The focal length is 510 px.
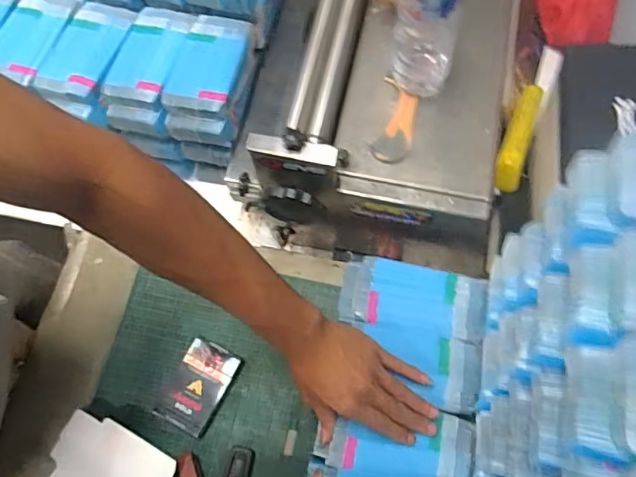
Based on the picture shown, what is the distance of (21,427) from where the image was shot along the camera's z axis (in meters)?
0.60

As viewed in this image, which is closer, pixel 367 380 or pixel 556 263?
pixel 556 263

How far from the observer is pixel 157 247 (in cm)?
38.4

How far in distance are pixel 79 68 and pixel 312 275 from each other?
0.40 meters

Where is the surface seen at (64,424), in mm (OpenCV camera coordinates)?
(-289, 213, 598)

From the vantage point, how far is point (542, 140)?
26.85 inches

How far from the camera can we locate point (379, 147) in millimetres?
579

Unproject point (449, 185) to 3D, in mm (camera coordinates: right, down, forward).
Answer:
(147, -59, 557)

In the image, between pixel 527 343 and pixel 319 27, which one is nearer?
pixel 527 343

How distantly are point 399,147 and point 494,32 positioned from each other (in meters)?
0.20

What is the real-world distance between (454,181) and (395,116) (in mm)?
106

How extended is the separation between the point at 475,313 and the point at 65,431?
0.48 metres

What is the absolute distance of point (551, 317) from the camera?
1.198 ft

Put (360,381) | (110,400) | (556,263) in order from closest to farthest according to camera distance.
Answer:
(556,263), (360,381), (110,400)

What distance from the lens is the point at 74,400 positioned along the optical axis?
1.991 feet

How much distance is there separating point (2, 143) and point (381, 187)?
0.36 m

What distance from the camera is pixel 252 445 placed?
584 millimetres

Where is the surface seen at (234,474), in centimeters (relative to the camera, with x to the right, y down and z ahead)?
(-9.3, 26.2, 57.0)

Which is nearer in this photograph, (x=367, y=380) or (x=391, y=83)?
(x=367, y=380)

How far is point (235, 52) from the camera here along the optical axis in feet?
2.20

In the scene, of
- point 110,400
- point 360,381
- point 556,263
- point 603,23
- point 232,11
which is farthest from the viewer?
point 603,23

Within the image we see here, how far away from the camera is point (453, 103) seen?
23.43 inches

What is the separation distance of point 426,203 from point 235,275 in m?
0.24
